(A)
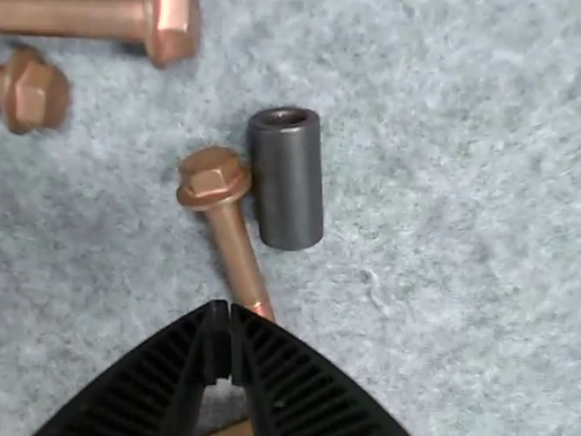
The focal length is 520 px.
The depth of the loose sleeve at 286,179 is 13cm.
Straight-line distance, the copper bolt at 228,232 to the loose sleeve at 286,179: 2cm.
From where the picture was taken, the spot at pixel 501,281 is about 18cm away.
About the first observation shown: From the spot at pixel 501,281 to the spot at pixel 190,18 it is 13cm.
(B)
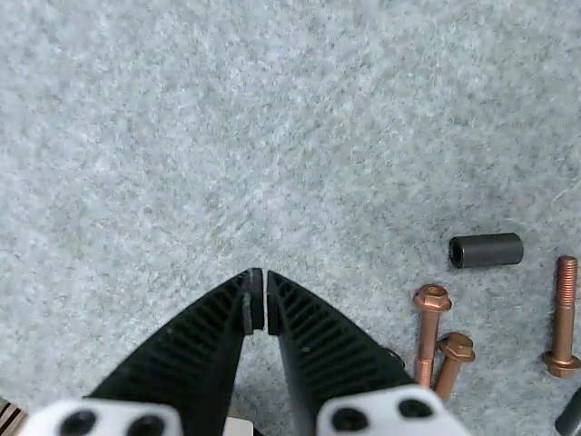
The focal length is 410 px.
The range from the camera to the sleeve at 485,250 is 21cm.
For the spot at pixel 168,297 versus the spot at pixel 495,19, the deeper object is the spot at pixel 168,297.
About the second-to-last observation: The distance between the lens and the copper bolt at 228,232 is 14cm.
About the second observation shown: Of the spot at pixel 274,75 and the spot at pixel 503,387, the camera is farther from the spot at pixel 503,387.
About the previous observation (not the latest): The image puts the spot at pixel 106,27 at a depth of 12cm.
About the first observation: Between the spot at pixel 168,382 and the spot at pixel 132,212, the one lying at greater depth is the spot at pixel 132,212.
